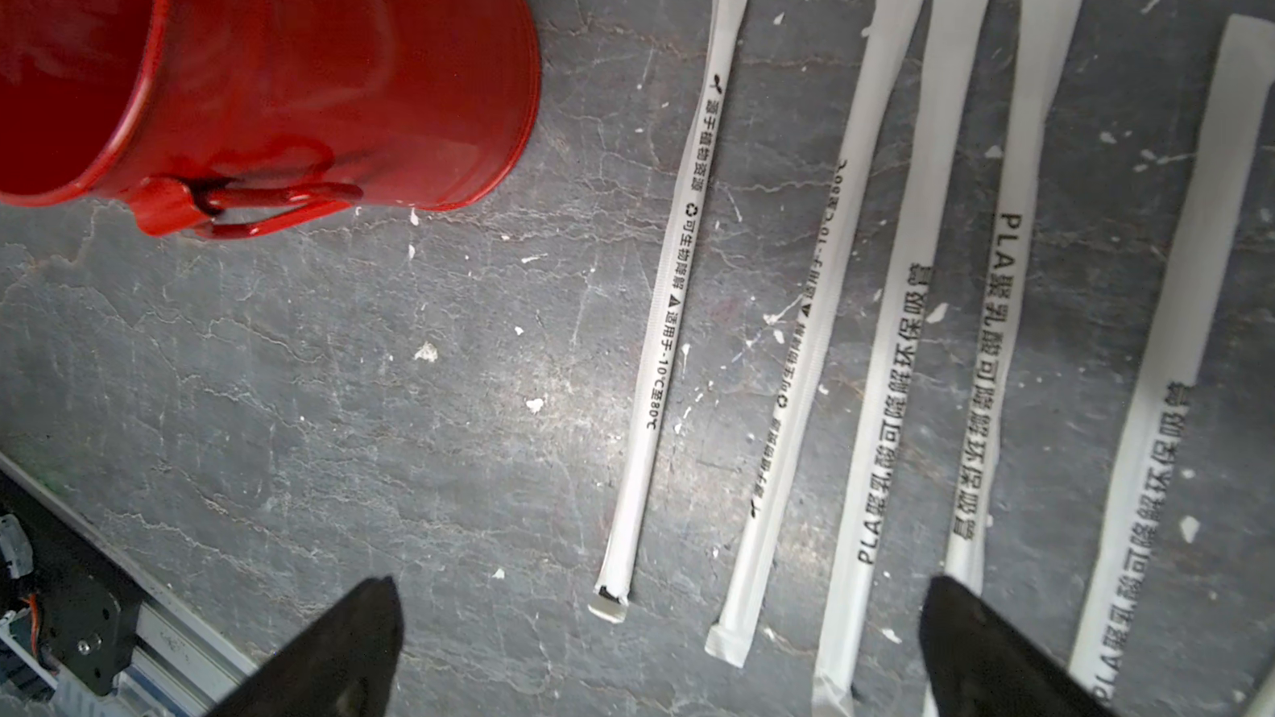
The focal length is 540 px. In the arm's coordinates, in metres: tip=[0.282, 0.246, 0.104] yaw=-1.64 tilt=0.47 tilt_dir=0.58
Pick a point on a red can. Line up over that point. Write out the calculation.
Red can: at (296, 57)
Where the gripper would land: (753, 427)
Offset right in the image ≈ -0.081 m
Offset up in the image ≈ 0.095 m
Image right, in the arm's axes = (cos(yaw), sin(yaw)) = (cos(-1.64), sin(-1.64)) = (-0.069, -0.998)
Image up, in the arm's axes = (-sin(yaw), cos(yaw)) = (0.998, -0.069)
Move = offset right × image right + offset up × image up = -0.081 × (-0.069, -0.998) + 0.095 × (0.998, -0.069) = (0.100, 0.074) m
Target = tip + move = (0.282, 0.246) + (0.100, 0.074) = (0.382, 0.320) m
Length of the move = √(0.100² + 0.074²) = 0.124 m
Lined up to begin with (within 0.02 m)? 0.124 ≥ 0.02, so no
